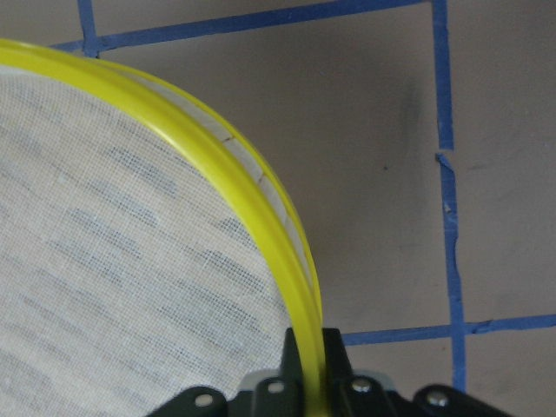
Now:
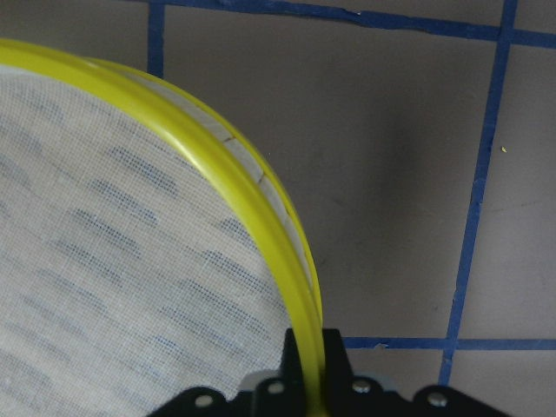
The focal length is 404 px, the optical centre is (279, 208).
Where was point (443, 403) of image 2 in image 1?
on the gripper
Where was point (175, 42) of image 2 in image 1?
[457, 31]
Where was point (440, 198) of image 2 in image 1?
out of view
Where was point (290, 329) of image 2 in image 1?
moved
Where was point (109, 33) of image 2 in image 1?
[396, 37]
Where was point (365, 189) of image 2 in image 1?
out of view
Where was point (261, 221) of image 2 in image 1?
moved
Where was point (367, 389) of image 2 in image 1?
on the gripper
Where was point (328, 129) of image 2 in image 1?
out of view
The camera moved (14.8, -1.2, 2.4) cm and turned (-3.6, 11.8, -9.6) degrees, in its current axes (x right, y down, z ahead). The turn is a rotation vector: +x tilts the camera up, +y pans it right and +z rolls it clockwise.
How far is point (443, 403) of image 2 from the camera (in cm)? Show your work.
In image 1: it moves with the camera, so can't triangulate
Depth ≈ 10.2 cm
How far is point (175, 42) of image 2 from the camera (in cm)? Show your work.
In image 1: (457, 31)
Lens distortion: small
With the camera's turn undone = (457, 31) rotated by (3.6, -11.8, 9.6) degrees = (395, 38)
Disparity in x = 395 − 175 = 220 px
Pixels from centre = 395 − 279 = 116 px
Depth = (focal length × move right − pixels from centre × move ahead) / disparity = (404 × 14.8 − 116 × 2.4) / 220 = (5979.2 − 278.4) / 220 = 5700.8 / 220 = 25.9 cm
